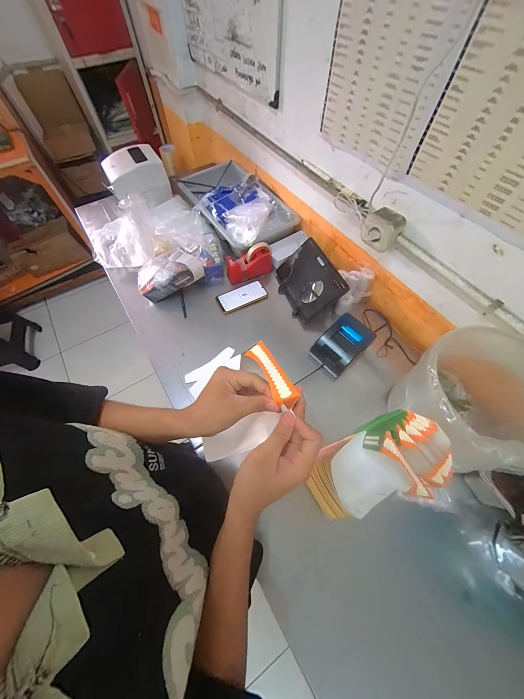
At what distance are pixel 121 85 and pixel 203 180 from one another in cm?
95.7

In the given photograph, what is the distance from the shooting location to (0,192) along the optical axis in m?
1.554

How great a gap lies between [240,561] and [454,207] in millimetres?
712

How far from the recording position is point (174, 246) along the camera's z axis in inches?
32.63

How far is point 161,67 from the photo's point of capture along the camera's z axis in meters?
1.066

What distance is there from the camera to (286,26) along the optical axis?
586 millimetres

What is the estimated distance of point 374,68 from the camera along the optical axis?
19.01 inches

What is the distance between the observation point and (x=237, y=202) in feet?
3.055

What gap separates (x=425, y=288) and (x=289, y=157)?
0.590m

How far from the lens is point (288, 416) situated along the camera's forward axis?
30.1 cm

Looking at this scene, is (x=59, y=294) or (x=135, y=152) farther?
(x=59, y=294)

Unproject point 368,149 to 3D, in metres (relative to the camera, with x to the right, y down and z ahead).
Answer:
(0.250, -0.468, 0.572)

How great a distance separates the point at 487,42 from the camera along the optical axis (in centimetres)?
36.1

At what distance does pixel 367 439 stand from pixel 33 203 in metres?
2.341

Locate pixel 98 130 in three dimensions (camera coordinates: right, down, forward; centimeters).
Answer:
(-111.4, -148.8, 166.3)

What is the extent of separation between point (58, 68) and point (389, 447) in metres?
2.496

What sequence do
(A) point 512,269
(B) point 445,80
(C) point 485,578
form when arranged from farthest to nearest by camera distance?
(C) point 485,578 > (A) point 512,269 > (B) point 445,80

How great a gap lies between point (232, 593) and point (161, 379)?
528 mm

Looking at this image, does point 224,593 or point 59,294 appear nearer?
point 224,593

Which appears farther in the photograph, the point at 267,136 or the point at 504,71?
the point at 267,136

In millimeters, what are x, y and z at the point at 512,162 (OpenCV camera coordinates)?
(405, -301, 395)

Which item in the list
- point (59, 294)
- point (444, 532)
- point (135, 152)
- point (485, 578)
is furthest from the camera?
point (59, 294)

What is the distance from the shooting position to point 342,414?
0.879 metres
